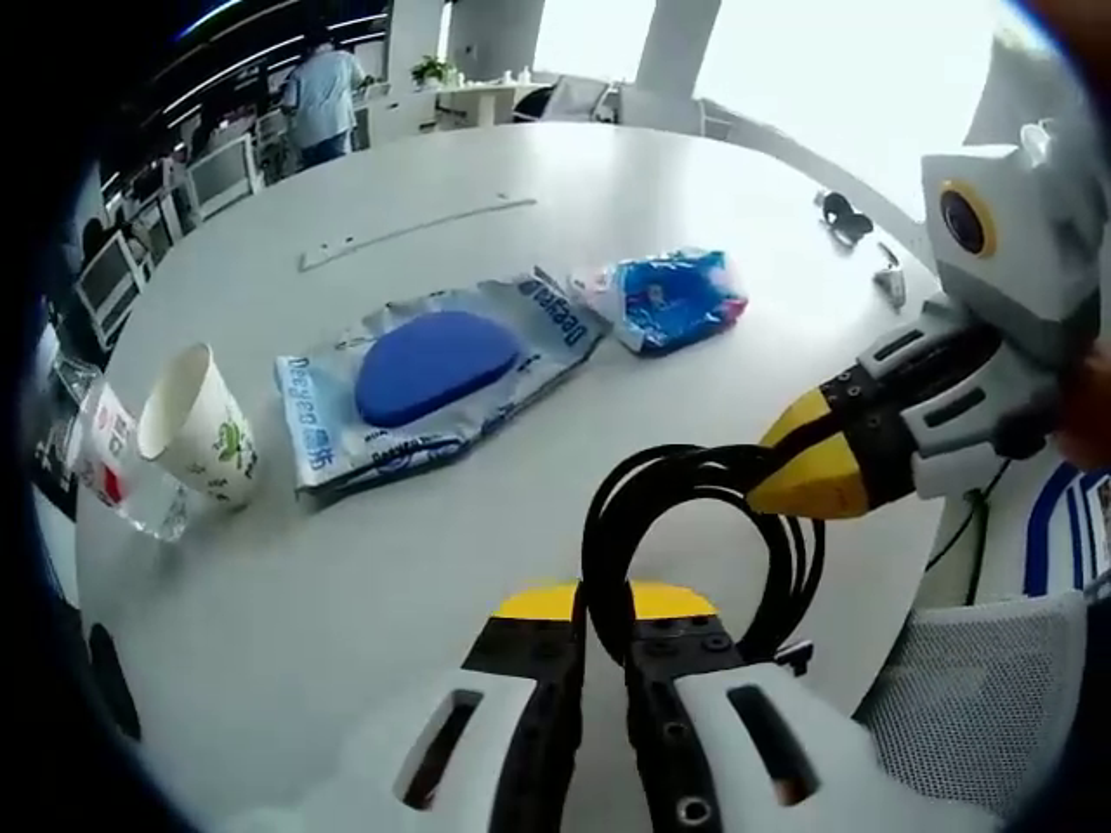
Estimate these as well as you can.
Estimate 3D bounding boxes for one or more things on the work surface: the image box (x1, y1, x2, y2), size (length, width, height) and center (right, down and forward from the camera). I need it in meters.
- wet wipes package: [274, 269, 608, 496], [0.207, 0.130, 0.025], [-0.079, -0.037, 0.223] m

